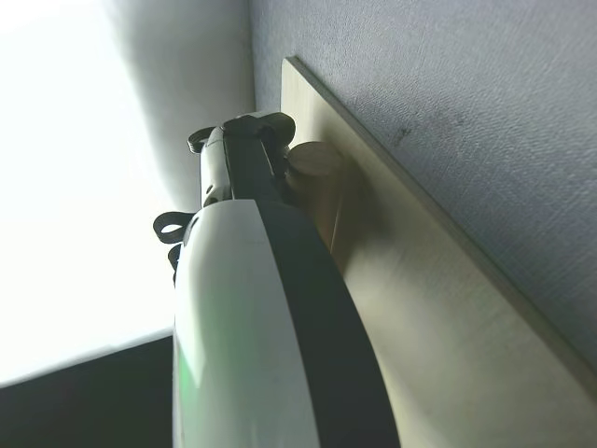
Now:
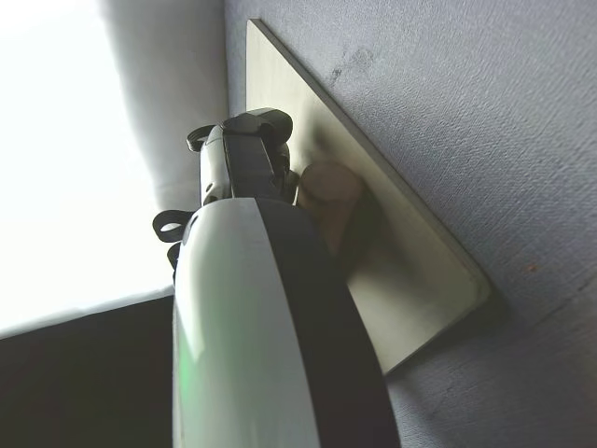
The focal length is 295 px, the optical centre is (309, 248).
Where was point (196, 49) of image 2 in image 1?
[222, 85]
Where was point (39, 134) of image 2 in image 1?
[67, 184]
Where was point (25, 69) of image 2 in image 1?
[49, 121]
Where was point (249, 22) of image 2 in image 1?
[284, 61]
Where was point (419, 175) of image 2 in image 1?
[534, 280]
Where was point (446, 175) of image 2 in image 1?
[583, 293]
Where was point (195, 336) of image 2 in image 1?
on the gripper
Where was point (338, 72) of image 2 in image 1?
[405, 131]
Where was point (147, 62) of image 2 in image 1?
[172, 103]
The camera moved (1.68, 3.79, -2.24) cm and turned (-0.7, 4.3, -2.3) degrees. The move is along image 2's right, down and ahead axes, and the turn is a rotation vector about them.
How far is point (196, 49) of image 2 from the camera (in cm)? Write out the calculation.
In image 1: (222, 85)
Lens distortion: too large to triangulate
Estimated depth: about 27.5 cm
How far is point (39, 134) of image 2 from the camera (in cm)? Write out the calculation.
In image 1: (67, 184)
Lens distortion: too large to triangulate
Estimated depth: about 28.0 cm
